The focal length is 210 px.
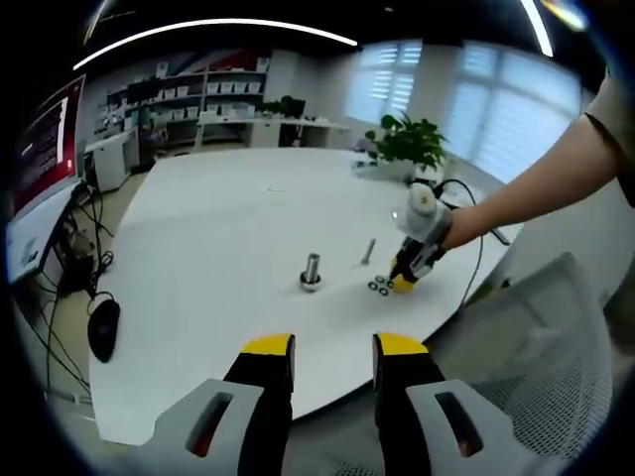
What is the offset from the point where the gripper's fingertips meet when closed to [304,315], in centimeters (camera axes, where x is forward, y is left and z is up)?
(18.5, 3.9, -6.2)

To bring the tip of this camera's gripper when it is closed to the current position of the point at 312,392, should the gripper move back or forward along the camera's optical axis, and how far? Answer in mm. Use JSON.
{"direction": "forward", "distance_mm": 92}

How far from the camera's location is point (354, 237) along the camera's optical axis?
0.51 meters

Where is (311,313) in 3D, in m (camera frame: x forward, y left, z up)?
(0.316, 0.031, -0.111)

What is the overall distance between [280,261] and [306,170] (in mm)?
588

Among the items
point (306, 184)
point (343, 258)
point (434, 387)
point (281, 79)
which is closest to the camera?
point (434, 387)

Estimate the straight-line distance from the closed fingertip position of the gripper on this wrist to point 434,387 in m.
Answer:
0.08

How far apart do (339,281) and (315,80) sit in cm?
588.7

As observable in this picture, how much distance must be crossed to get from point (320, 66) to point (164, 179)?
5712mm

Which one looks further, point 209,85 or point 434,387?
point 209,85

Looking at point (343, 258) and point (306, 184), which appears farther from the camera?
point (306, 184)

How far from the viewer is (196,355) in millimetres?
212

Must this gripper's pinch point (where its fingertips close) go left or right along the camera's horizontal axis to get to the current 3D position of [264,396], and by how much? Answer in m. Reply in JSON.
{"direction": "left", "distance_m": 0.021}

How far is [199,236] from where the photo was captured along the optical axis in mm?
401

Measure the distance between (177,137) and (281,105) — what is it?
292.4 cm

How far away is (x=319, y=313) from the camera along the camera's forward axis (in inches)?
12.55

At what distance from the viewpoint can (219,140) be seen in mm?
4118

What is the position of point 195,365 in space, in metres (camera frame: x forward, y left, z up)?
(0.201, 0.178, -0.162)

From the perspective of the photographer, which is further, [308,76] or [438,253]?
[308,76]

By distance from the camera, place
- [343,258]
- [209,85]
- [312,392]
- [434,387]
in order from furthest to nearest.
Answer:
[209,85] > [343,258] > [312,392] > [434,387]

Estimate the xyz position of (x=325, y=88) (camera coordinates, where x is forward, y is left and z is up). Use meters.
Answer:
(4.152, 0.122, 3.779)

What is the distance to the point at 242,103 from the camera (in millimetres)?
3959

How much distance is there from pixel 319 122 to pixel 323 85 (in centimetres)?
199.2

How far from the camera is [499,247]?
0.69 meters

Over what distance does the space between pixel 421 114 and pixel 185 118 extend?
494.7cm

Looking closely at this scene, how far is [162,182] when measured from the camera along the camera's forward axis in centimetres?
57.1

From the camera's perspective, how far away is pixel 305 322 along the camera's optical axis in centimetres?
30.0
